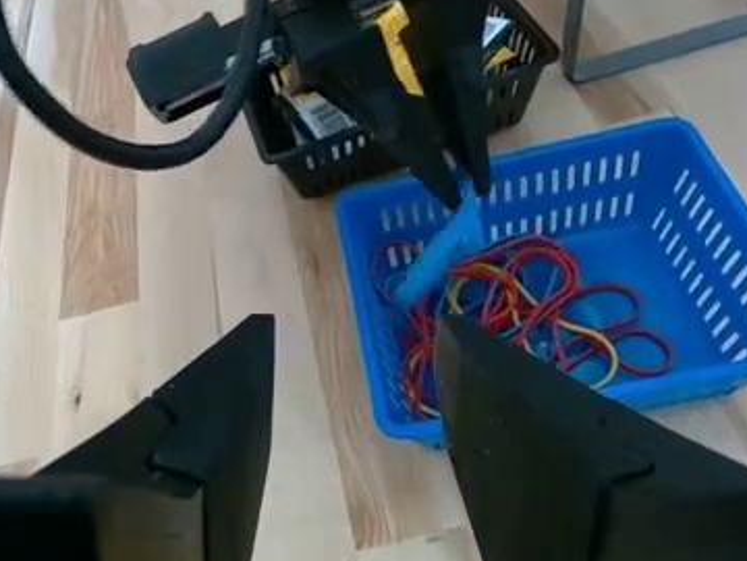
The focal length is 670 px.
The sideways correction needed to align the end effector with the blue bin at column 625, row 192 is 0.142 meters to the right.
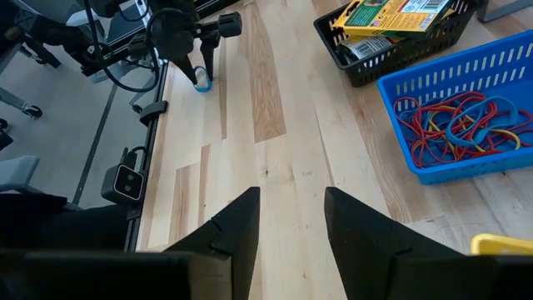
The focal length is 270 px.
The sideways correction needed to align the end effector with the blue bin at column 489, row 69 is 0.206 meters to the right.
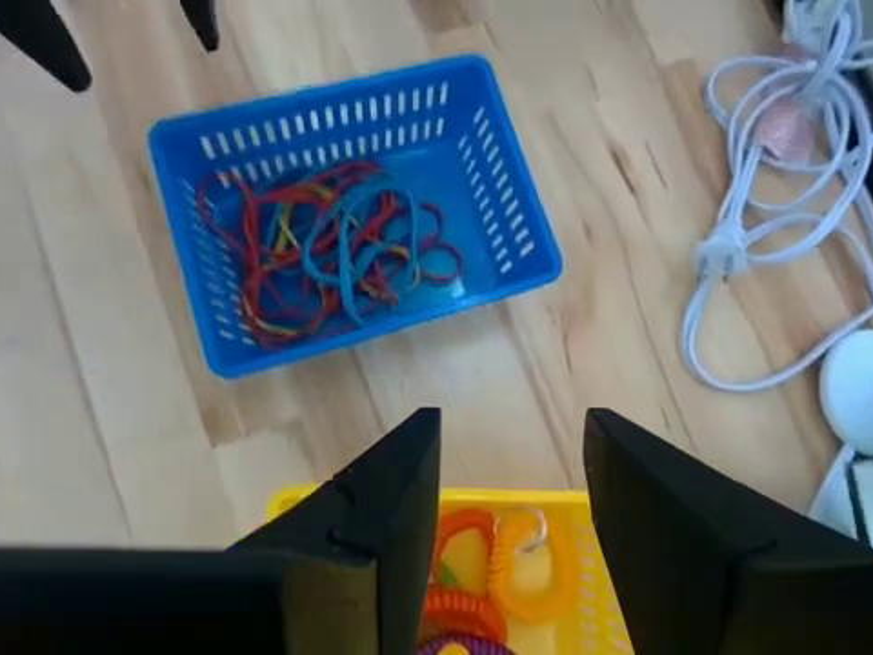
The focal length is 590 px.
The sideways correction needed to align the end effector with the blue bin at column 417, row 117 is 0.031 meters to the left.
